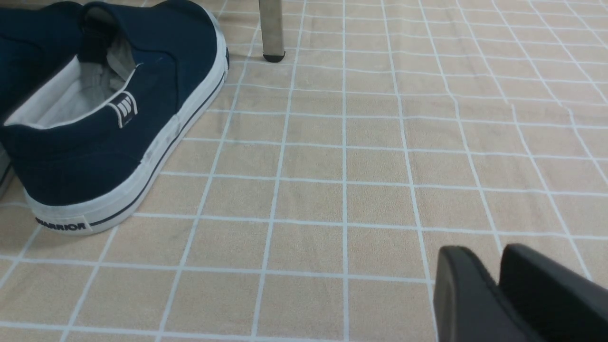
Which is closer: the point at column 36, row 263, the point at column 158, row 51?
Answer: the point at column 36, row 263
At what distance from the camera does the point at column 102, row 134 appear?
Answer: around 25.7 centimeters
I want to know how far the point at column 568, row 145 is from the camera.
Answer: around 35.2 centimeters
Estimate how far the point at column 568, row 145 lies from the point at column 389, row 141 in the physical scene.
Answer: around 14.5 centimeters
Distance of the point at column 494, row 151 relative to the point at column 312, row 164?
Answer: around 14.7 centimeters
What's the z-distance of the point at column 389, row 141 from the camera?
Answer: around 35.3 centimeters
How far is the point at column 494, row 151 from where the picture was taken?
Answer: around 34.5 centimeters
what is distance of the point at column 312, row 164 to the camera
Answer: around 33.2 centimeters
